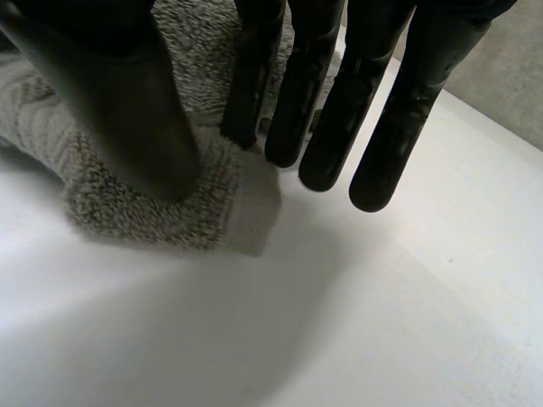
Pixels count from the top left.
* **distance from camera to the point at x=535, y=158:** 509 millimeters
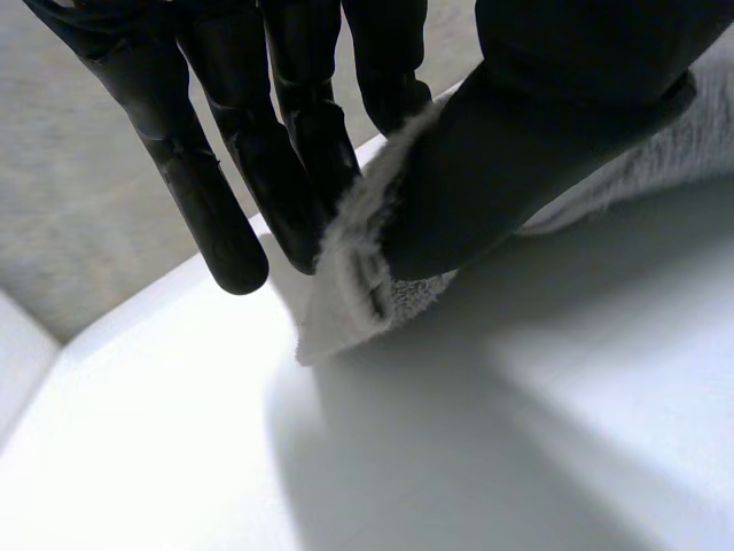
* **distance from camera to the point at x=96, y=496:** 249 millimeters
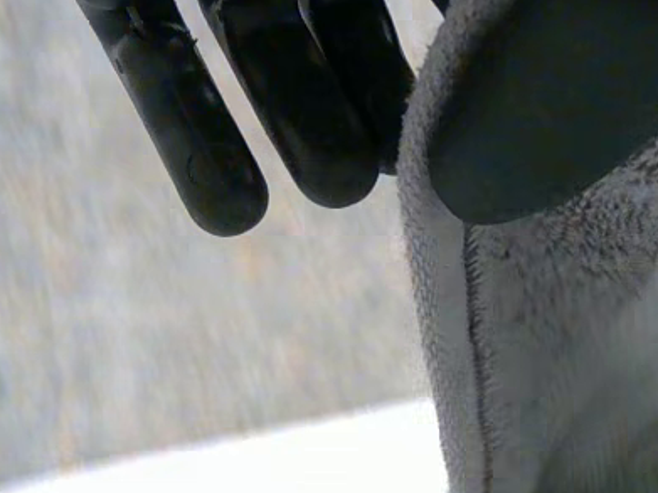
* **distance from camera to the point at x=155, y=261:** 587 millimeters
